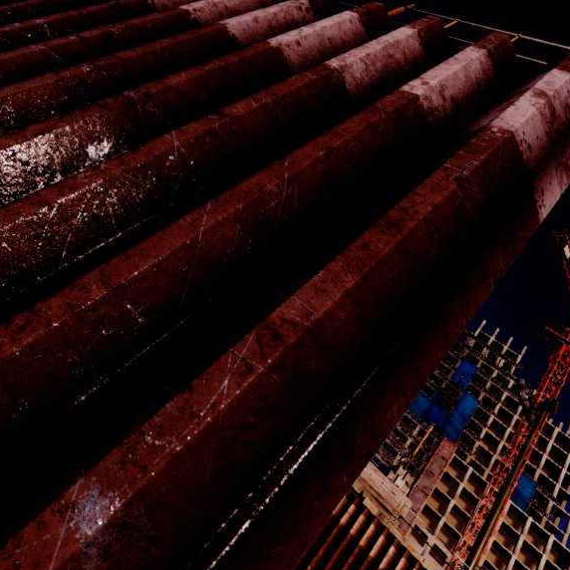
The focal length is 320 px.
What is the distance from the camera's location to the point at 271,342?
84 cm

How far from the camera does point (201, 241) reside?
1.07 meters

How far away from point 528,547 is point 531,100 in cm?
9158

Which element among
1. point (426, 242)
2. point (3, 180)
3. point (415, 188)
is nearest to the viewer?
point (426, 242)

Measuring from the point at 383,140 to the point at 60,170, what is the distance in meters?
1.52

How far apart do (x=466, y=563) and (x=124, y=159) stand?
19614mm

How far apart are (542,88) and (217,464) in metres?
2.36

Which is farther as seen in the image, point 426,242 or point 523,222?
point 523,222

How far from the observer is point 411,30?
2.26m

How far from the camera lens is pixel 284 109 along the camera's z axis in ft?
5.49

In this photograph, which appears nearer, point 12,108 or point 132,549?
point 132,549

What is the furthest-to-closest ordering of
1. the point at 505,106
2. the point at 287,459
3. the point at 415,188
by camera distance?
the point at 505,106 → the point at 415,188 → the point at 287,459

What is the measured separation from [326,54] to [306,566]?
16.6 m

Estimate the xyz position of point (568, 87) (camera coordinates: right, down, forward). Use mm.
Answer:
(1579, -1102, 1836)

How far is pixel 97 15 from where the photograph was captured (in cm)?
244

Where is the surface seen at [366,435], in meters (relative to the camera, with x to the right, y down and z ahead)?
(0.25, 0.46, 0.98)

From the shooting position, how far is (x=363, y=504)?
14.0m

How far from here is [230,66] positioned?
190 cm

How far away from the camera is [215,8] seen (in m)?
2.59

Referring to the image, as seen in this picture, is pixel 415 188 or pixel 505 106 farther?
pixel 505 106

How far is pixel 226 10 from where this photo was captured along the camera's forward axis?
2.64 m

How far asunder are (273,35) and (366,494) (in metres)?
19.9

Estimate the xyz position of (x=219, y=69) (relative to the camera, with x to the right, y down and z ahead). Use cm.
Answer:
(-38, -126, 186)
